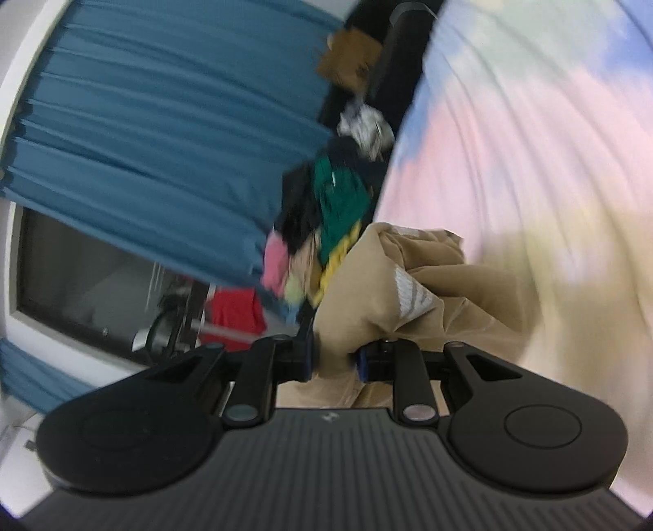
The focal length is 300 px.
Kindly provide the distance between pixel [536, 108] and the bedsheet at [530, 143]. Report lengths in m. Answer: 0.043
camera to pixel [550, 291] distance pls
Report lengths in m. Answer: 0.196
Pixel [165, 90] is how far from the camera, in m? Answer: 1.175
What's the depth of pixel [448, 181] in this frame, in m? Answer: 0.341
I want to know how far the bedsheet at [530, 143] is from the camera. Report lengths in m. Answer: 0.240
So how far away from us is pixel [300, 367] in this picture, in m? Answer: 0.090
